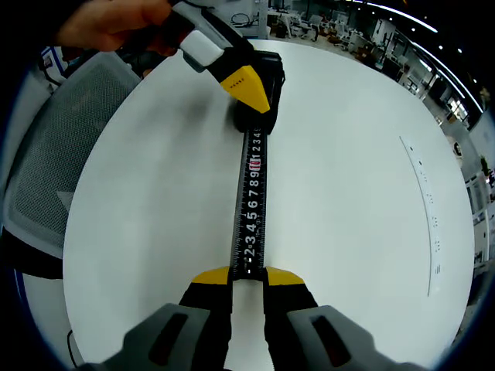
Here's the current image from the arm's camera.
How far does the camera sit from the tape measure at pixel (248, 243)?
4.6 inches
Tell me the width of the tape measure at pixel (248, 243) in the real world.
0.9 inches
